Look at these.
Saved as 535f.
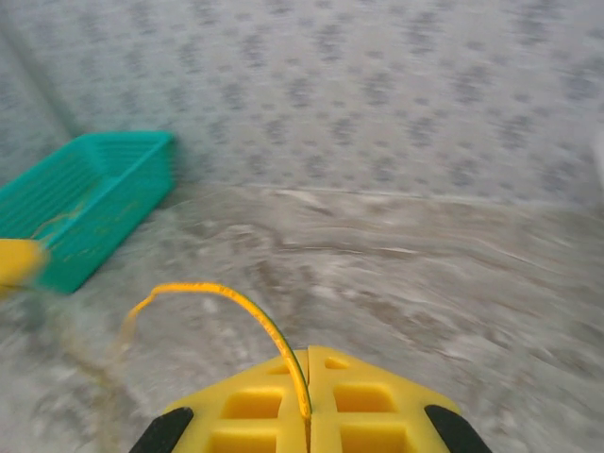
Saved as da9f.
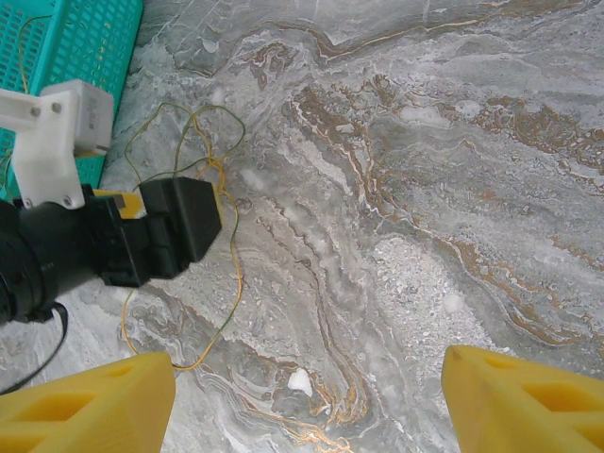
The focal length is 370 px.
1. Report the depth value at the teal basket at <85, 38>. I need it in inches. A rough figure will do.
about 16 inches
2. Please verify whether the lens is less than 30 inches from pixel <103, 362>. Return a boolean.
true
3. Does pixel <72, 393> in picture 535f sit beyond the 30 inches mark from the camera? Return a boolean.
false
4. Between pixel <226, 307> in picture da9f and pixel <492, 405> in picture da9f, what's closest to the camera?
pixel <492, 405> in picture da9f
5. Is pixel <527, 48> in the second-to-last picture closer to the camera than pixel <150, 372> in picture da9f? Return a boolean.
false
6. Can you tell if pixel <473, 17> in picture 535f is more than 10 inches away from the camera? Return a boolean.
true
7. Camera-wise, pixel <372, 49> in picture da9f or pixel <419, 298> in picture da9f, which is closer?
pixel <419, 298> in picture da9f
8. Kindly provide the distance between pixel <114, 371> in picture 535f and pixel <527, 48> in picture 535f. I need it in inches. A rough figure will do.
about 24 inches
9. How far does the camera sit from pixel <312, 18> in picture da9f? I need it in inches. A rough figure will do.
about 14 inches
